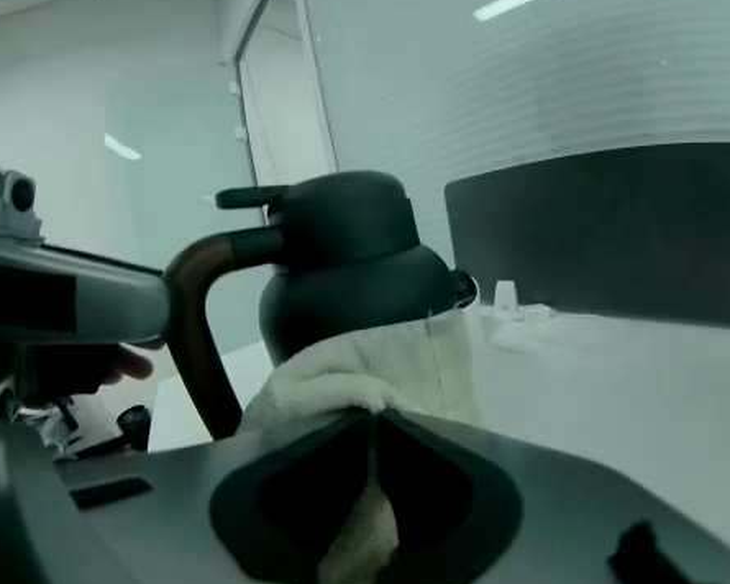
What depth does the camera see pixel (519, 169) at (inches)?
It's roughly 13.1 in from the lens.

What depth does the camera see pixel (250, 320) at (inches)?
It's roughly 61.2 in from the lens.

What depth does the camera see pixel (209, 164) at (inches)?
It's roughly 50.6 in from the lens.

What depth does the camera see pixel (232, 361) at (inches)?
It's roughly 19.6 in from the lens.

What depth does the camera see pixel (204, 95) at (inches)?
It's roughly 46.5 in from the lens.

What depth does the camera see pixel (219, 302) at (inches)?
It's roughly 56.8 in from the lens.

